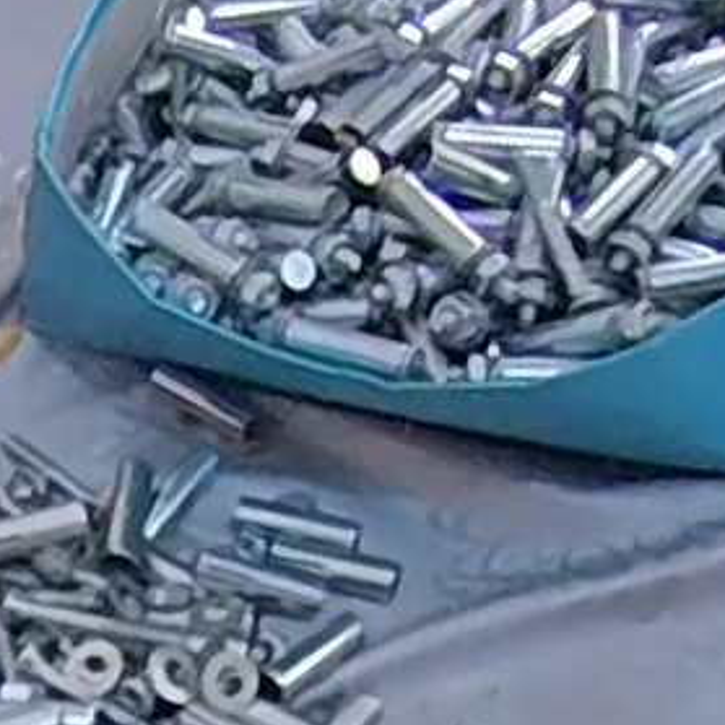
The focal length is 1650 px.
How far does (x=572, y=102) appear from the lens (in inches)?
20.56

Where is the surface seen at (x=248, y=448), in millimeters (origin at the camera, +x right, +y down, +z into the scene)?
(-38, 28, 544)

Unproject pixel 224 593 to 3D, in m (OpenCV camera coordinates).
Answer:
(-0.041, 0.069, 0.491)

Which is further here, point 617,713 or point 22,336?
point 22,336

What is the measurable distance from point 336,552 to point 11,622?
10.0 cm

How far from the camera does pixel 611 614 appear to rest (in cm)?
48.9

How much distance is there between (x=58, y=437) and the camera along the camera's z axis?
54.6 centimetres

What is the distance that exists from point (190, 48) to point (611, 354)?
0.19m

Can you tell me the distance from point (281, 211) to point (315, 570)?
0.11m

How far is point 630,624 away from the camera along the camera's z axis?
0.49 metres

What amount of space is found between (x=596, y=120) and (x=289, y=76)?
0.349 ft

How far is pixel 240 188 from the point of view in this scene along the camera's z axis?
0.52m

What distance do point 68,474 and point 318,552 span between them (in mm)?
89

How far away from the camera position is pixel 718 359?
47.5 cm

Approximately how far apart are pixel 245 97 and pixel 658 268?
16.0 cm

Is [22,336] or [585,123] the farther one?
[22,336]

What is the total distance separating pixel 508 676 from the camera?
18.97 inches

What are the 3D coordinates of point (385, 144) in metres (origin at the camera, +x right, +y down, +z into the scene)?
(0.007, -0.069, 0.523)

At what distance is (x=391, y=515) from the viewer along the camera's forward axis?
52.3cm

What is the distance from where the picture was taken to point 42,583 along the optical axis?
19.33 inches
